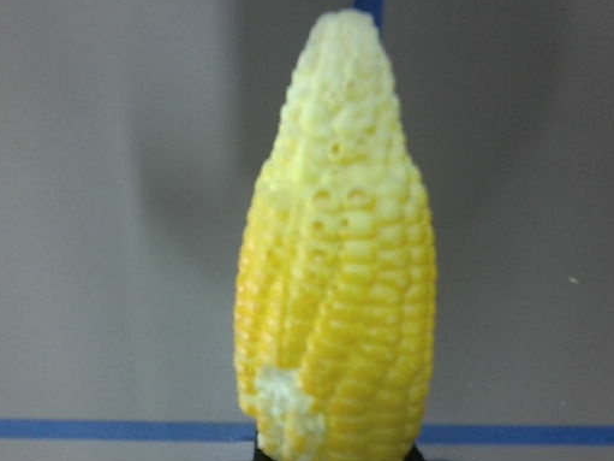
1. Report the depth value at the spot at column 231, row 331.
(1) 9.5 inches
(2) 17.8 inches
(1)
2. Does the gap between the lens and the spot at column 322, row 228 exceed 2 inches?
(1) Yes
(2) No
(1)
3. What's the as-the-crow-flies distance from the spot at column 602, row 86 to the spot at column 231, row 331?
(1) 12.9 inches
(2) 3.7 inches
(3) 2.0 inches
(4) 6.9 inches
(4)
